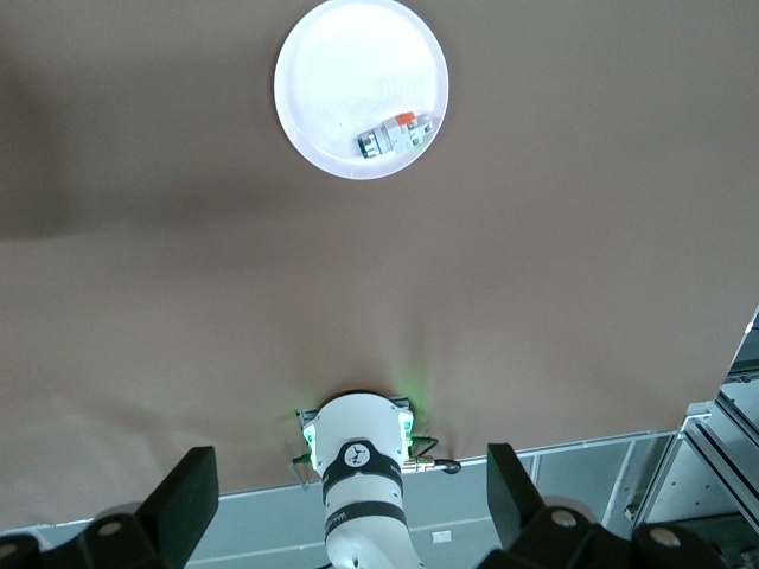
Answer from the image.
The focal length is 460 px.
The gripper-frame move from the fingertips to the plate at (345, 83) is two centimetres to the left, twenty-four centimetres up and thirty-six centimetres forward.
